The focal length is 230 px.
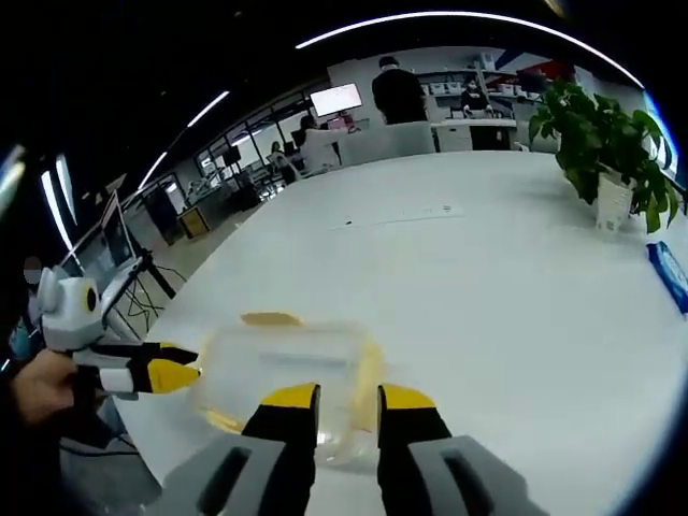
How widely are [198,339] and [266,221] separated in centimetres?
47.4

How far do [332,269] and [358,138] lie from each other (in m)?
0.802

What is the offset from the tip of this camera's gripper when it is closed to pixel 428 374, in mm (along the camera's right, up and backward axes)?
(66, -37, -58)

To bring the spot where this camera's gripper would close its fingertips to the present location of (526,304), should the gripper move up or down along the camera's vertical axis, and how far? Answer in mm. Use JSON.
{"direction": "up", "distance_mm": 21}

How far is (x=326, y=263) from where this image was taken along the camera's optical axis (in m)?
0.384

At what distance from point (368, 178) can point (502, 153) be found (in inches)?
24.38

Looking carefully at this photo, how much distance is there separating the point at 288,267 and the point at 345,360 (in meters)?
0.242

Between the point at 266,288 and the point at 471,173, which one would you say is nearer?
the point at 266,288

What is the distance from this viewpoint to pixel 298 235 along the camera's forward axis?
51.7 centimetres

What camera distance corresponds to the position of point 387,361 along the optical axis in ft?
0.693

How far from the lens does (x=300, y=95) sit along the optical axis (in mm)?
3549

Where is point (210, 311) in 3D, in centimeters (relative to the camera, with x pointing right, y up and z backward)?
(-27.0, -7.3, -39.0)

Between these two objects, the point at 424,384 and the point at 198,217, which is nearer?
the point at 424,384

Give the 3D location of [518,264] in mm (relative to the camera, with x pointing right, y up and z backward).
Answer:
(235, 14, -241)

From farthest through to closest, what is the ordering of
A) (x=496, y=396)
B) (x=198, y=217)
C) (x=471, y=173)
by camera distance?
(x=198, y=217)
(x=471, y=173)
(x=496, y=396)

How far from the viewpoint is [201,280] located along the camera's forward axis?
527mm

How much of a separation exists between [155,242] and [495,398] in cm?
600.5

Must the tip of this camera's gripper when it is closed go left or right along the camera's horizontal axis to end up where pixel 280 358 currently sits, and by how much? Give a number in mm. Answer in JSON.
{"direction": "left", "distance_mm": 91}

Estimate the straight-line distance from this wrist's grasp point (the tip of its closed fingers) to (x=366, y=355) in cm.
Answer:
10.2

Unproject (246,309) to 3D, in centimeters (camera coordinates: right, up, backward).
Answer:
(-16.7, -5.8, -35.4)

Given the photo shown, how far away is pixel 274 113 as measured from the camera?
3.839 metres

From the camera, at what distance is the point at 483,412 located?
5.41 inches

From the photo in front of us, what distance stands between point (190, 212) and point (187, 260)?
47.42 inches

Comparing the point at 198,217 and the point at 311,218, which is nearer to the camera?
the point at 311,218

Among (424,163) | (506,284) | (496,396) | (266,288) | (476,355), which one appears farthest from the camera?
(424,163)

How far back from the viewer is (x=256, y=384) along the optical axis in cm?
23.1

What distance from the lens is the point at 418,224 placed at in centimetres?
39.4
